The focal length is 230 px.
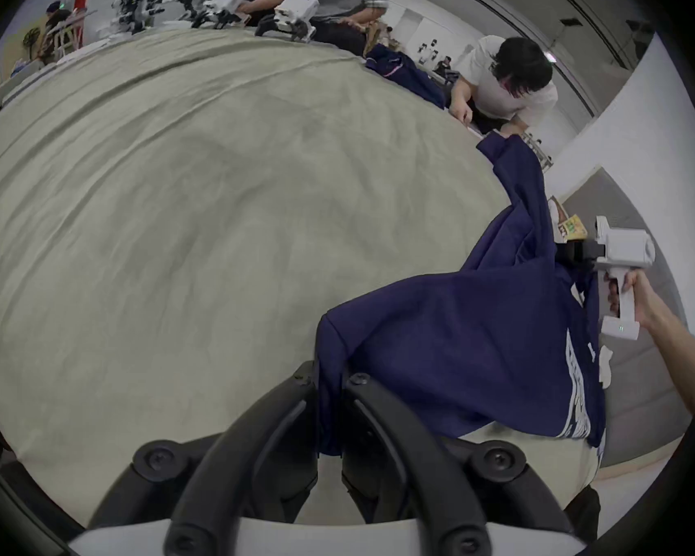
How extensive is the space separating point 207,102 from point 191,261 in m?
0.18

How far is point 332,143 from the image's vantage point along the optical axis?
19.1cm

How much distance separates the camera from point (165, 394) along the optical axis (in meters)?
0.07

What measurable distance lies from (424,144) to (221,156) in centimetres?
27.8

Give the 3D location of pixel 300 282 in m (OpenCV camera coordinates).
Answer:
(-0.025, 0.002, 0.123)

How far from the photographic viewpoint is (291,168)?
0.16 metres

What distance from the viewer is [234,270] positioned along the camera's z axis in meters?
0.11

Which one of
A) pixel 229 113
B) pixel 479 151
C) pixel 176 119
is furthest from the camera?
pixel 479 151

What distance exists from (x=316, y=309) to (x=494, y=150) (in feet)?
1.92

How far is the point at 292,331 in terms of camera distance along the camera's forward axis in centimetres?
11.0

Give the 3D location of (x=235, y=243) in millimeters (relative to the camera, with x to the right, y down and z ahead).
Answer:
(-61, -19, 115)

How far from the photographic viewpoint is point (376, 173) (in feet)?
0.64

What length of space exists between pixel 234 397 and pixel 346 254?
0.10m

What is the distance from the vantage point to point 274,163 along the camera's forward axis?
15.2cm

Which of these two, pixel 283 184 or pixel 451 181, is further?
pixel 451 181

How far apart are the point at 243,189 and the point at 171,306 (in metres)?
0.08

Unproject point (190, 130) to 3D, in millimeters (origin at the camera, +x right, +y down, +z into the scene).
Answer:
(-125, -120, 133)

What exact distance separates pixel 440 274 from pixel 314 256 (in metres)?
0.08

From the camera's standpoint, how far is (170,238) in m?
0.10

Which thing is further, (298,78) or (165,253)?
(298,78)

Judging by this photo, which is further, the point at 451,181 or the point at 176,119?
the point at 451,181

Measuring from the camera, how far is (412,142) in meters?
0.28

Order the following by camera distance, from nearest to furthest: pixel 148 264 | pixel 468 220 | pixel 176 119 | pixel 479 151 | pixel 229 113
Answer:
pixel 148 264 → pixel 176 119 → pixel 229 113 → pixel 468 220 → pixel 479 151
